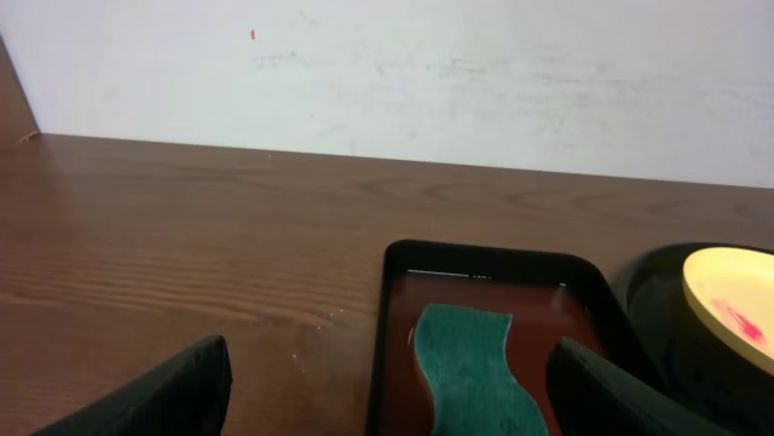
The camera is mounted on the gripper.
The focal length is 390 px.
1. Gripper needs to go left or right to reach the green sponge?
My answer: right.
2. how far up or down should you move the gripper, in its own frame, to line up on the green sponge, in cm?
Go 13.1 centimetres down.
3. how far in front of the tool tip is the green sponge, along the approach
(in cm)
Roughly 9.0 centimetres ahead of the tips.
